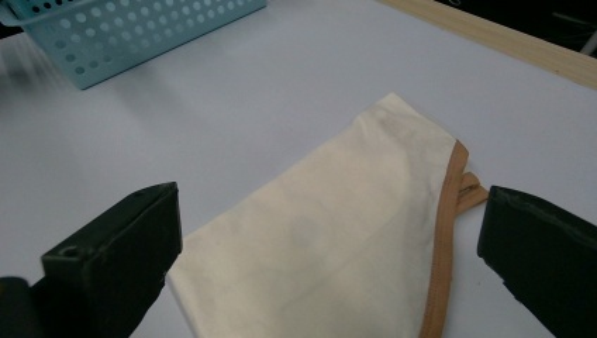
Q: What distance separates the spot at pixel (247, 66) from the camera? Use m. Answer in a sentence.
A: The camera is separated from the spot at pixel (247, 66) by 0.351 m.
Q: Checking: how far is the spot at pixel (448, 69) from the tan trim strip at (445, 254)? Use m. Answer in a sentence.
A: The segment joining the spot at pixel (448, 69) and the tan trim strip at (445, 254) has a length of 0.215 m.
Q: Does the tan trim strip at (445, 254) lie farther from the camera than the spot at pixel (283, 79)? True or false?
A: False
